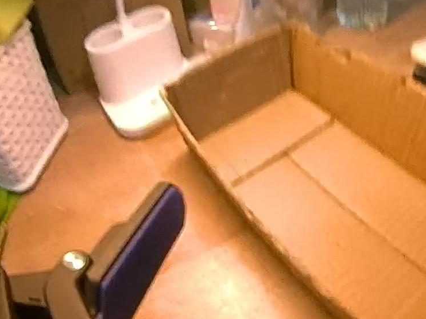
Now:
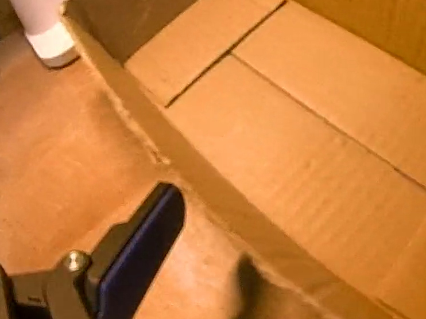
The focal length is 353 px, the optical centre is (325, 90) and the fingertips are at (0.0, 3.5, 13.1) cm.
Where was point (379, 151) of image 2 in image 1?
[392, 240]
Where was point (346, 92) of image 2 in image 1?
[372, 196]
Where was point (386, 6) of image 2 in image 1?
[410, 136]
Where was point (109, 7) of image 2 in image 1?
[196, 99]
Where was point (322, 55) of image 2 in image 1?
[357, 166]
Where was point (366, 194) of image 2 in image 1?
[378, 269]
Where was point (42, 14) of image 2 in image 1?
[120, 87]
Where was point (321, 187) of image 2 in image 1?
[346, 260]
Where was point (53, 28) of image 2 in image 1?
[128, 102]
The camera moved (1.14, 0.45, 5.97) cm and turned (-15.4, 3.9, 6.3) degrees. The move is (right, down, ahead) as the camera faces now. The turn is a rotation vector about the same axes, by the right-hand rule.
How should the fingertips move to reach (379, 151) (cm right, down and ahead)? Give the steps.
Match in image 1: (392, 240)
Lens distortion: too large to triangulate
Depth ≈ 16.3 cm
Right of the camera = (x − centre x) × depth ÷ focal length = (379 − 325) × 16.3 ÷ 353 = 2.5 cm
Down from the camera = (y − centre y) × depth ÷ focal length = (151 − 90) × 16.3 ÷ 353 = 2.8 cm
From the fingertips = (right, down, depth) − fingertips = (2.5, 2.8, 16.3) − (0.0, 3.5, 13.1) = (2.5, -0.7, 3.2) cm
If I closed now, would that point be between the fingertips? no
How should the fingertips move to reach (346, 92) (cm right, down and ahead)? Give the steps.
Match in image 1: (372, 196)
Lens distortion: small
Corrected for the turn = (372, 196) rotated by (15.4, -3.9, -6.3) degrees = (352, 94)
Parallax in x = 352 − 346 = 6 px, too small to triangulate
Depth ≈ 18.4 cm
Right of the camera = (x − centre x) × depth ÷ focal length = (346 − 325) × 18.4 ÷ 353 = 1.1 cm
Down from the camera = (y − centre y) × depth ÷ focal length = (92 − 90) × 18.4 ÷ 353 = 0.1 cm
From the fingertips = (right, down, depth) − fingertips = (1.1, 0.1, 18.4) − (0.0, 3.5, 13.1) = (1.1, -3.4, 5.3) cm
If I closed now, would that point be between the fingertips? no
